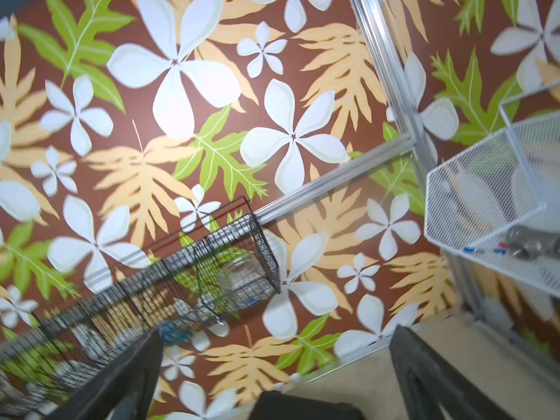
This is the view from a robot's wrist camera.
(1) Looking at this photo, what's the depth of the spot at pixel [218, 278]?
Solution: 49.6 centimeters
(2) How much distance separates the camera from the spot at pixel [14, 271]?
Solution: 52.7 centimeters
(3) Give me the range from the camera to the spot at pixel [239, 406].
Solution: 62.1 centimeters
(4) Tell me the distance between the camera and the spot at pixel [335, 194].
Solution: 53.3 centimeters
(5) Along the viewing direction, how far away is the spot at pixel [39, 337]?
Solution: 54.3 centimeters
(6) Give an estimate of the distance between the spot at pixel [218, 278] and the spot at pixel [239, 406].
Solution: 37.0 centimeters
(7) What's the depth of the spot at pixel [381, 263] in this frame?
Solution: 56.6 centimeters
